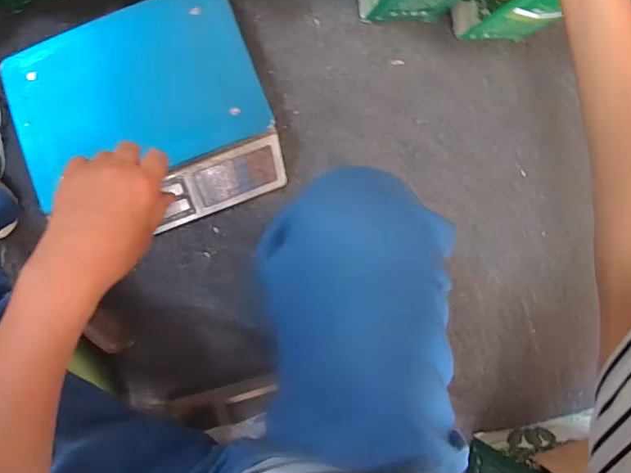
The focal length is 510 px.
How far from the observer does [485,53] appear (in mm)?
804

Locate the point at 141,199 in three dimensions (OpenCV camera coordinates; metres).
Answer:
(-0.115, -0.023, 0.319)

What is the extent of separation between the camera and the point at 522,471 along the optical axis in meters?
0.696

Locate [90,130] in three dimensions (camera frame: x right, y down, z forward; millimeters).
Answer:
(-287, -131, 588)

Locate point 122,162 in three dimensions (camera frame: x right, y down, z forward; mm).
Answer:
(-134, -50, 331)

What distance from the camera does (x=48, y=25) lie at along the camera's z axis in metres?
0.671

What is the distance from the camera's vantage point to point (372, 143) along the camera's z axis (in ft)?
2.569

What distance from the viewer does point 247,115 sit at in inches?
24.76

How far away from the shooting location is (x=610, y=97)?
28.7 centimetres

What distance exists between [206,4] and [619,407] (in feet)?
2.099

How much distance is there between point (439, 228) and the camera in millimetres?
356

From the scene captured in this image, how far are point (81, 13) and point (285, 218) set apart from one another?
0.566 metres

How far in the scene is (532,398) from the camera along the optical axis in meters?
0.890

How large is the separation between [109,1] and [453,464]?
78.3cm

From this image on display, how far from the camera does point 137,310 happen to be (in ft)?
2.311
